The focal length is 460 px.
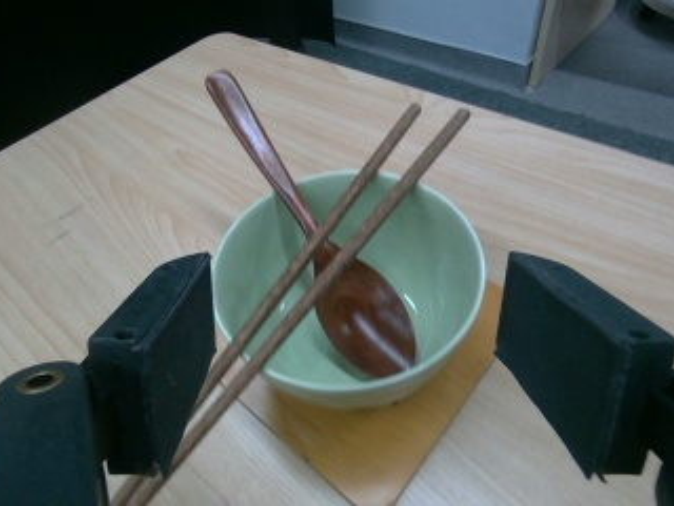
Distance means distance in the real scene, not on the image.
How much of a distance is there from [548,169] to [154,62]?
4.708 feet

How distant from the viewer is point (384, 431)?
216mm

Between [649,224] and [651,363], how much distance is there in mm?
264

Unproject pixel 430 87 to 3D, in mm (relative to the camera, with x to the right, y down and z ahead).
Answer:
(303, -537, 1495)

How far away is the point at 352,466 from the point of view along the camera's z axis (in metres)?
0.207

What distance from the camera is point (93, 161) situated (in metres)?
0.396

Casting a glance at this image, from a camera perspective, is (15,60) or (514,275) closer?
(514,275)

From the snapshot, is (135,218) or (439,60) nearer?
(135,218)

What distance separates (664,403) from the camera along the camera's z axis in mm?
67

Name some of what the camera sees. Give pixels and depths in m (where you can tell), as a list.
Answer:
- small mat (390,437): 0.214 m
- dark red spoon (338,285)

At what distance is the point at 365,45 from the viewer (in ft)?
5.658

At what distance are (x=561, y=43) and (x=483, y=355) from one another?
59.72 inches

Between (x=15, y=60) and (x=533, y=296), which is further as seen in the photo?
(x=15, y=60)

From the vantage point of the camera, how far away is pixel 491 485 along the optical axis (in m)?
0.200

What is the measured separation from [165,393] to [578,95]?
158.7 cm

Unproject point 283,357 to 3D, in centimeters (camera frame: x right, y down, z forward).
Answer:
(-2.8, 5.4, 23.8)

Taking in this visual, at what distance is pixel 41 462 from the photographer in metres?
0.049

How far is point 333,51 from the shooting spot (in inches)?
67.65
